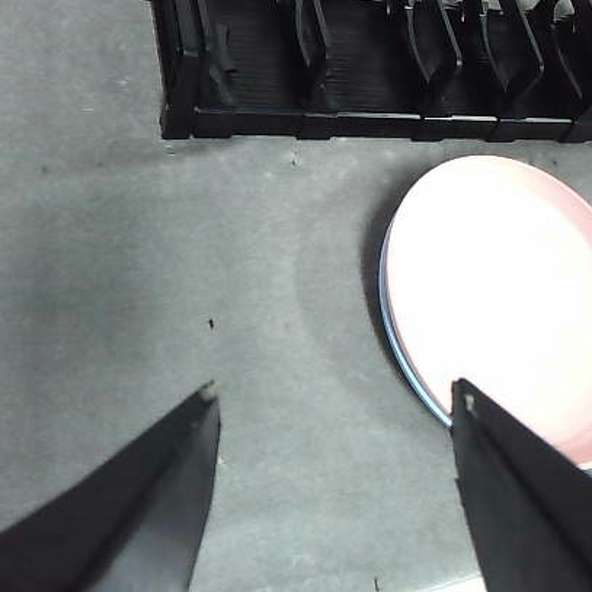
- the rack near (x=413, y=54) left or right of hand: Right.
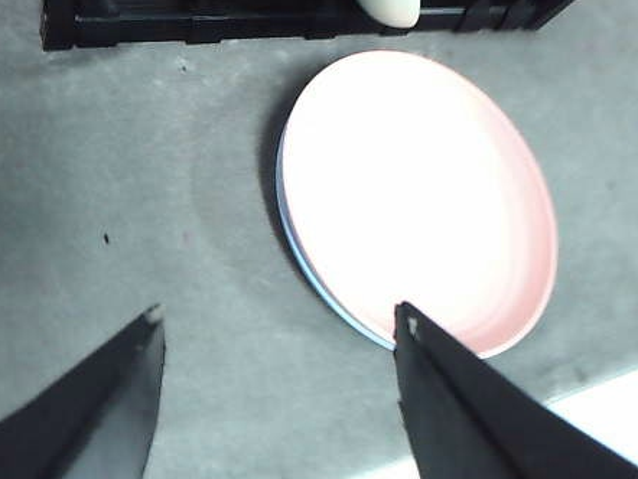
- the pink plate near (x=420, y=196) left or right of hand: Right.
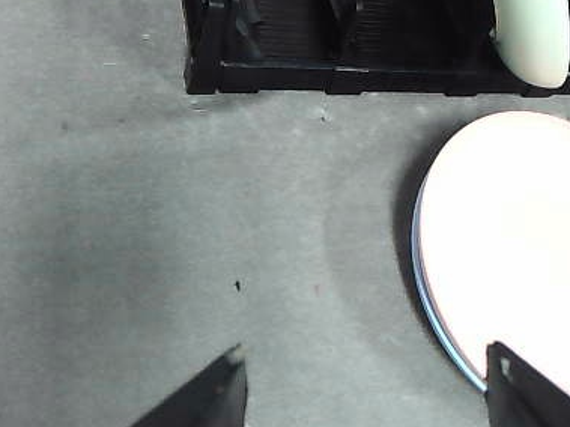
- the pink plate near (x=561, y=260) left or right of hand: Right.
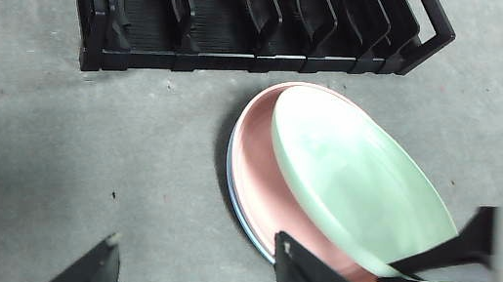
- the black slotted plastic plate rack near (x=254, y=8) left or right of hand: Right.
